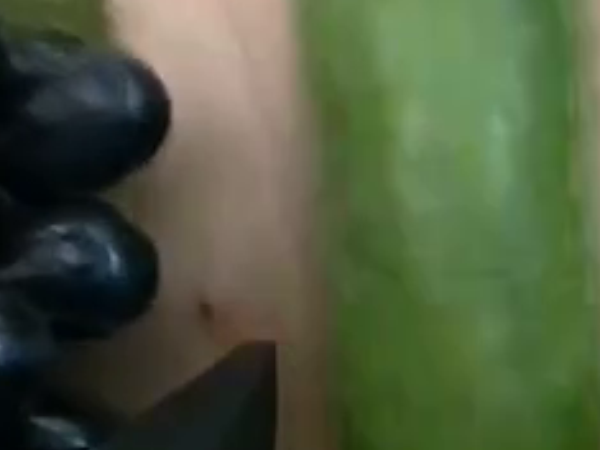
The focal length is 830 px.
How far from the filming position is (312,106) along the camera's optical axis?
0.114 m

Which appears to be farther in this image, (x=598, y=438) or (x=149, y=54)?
(x=149, y=54)

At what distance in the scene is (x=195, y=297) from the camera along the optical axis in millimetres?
123

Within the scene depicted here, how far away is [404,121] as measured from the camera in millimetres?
99

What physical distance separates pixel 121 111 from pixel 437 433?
53 mm

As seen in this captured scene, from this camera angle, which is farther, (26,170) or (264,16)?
(264,16)

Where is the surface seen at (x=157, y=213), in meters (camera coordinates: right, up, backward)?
(-0.020, 0.002, -0.124)

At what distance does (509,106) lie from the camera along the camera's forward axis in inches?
3.84

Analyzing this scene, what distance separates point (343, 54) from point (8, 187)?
43 mm

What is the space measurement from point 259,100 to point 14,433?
0.058 meters

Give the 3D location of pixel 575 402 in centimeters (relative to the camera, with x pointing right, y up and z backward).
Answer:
(3.4, -2.2, -9.9)

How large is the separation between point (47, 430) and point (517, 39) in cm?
7.0

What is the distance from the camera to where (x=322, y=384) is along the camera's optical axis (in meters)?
0.119

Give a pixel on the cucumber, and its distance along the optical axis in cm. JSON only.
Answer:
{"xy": [440, 210], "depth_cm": 9.8}

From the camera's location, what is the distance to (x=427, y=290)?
9.8cm

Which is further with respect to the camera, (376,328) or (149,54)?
(149,54)

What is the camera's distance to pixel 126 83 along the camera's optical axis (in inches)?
3.86

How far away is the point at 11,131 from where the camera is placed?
9.6 centimetres
